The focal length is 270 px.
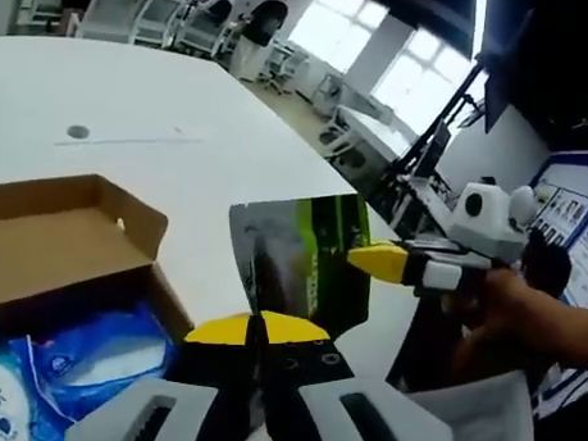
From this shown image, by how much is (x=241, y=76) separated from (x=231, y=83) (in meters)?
3.081

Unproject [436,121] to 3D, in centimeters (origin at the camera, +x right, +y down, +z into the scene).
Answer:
(57.6, -37.0, 91.6)

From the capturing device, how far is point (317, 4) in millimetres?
4457

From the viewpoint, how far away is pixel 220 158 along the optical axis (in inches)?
20.37

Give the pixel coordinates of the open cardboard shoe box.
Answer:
(7, 254)

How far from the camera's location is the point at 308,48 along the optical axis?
15.778ft

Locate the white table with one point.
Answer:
(31, 101)

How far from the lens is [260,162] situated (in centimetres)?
60.2

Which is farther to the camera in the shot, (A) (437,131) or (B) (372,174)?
(B) (372,174)

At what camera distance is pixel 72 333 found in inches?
5.54

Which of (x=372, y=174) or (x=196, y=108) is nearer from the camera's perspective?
(x=196, y=108)

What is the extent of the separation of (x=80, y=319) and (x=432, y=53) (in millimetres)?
5455

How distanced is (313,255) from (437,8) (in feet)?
15.416

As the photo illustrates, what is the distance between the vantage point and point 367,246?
0.219 meters

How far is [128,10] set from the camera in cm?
120.4

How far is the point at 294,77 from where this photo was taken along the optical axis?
4.583 meters

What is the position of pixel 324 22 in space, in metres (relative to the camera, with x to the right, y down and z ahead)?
(0.782, -4.033, 4.503)

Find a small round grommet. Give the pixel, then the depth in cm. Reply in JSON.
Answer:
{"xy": [78, 131], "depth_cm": 32.6}

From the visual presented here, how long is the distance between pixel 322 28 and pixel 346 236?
19.317 feet

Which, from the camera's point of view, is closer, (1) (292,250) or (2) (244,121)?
(1) (292,250)
